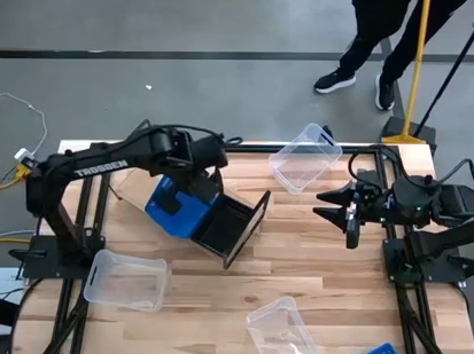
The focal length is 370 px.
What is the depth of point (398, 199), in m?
0.64
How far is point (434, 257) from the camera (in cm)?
89.5
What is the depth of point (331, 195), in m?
0.77
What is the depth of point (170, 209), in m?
0.81
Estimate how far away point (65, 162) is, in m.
0.65
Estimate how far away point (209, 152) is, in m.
0.70
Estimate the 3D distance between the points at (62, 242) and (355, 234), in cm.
66.5
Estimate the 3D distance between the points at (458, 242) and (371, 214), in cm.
30.0
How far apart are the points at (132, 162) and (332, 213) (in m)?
0.40
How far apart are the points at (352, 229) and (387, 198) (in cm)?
10.3
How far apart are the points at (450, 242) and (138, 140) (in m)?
0.74
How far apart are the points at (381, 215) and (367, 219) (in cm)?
2.8
